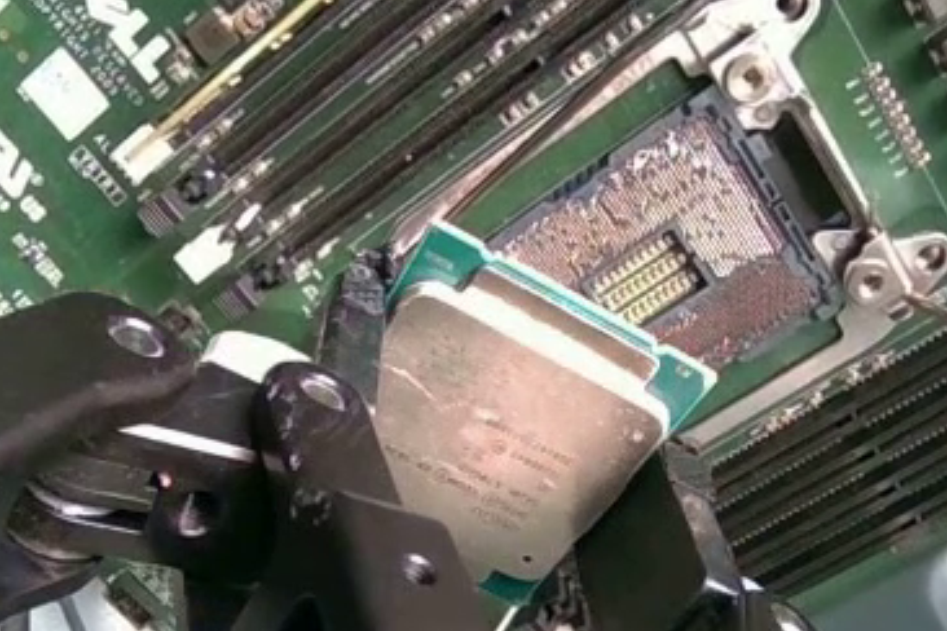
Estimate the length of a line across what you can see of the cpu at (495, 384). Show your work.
Physical size ~ 4.4 cm
Endpoints: (392, 290), (616, 493)
Size in the image = sqrt((616 - 392)**2 + (493 - 290)**2) = 302 px
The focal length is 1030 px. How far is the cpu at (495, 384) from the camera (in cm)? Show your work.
Distance from the camera = focal length * physical size / size in the image = 1030 * 4.4 / 302 = 15.0 cm
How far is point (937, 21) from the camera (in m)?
0.174
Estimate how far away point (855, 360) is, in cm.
20.7
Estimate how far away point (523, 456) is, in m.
0.148
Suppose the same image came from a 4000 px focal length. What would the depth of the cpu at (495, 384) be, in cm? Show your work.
Distance from the camera = focal length * physical size / size in the image = 4000 * 4.4 / 302 = 58.3 cm
